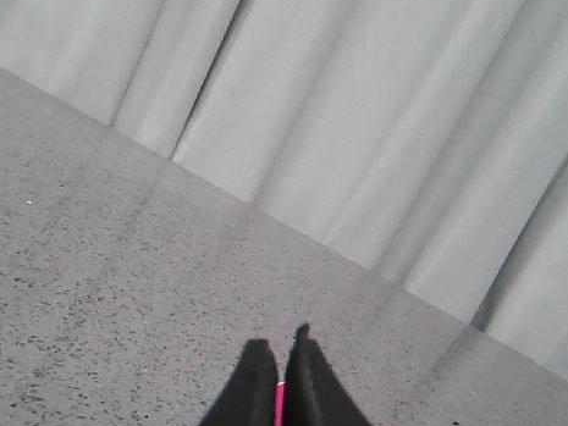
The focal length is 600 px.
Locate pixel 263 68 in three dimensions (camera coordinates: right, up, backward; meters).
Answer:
(-0.022, 0.152, -0.633)

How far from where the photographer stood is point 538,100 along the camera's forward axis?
63.5 cm

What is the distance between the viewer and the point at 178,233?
482 millimetres

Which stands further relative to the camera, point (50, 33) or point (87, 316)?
point (50, 33)

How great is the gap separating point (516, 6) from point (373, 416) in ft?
1.464

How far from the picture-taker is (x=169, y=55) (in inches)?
25.18

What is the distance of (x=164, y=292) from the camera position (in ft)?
1.248

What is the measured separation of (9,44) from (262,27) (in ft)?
0.879

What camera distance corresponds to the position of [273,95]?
2.111 feet

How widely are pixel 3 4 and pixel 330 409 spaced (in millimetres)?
666

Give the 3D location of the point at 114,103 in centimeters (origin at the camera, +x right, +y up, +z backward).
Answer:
(-18.2, 11.8, -64.8)

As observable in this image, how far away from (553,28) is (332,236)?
32.1 centimetres

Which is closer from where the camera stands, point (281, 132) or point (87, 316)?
point (87, 316)

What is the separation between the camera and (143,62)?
0.645m

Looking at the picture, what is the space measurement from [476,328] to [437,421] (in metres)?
0.325

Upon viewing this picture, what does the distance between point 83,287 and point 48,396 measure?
0.096 m

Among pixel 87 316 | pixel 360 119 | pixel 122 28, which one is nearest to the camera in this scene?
pixel 87 316

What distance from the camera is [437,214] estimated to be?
2.280 feet

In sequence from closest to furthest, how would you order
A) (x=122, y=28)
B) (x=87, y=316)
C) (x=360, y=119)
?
1. (x=87, y=316)
2. (x=122, y=28)
3. (x=360, y=119)

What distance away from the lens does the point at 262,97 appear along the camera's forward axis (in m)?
0.643

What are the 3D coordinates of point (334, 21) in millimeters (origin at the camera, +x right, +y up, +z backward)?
(53, 201, -633)

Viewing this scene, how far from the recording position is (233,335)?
378mm

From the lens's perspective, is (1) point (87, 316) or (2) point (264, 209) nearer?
(1) point (87, 316)
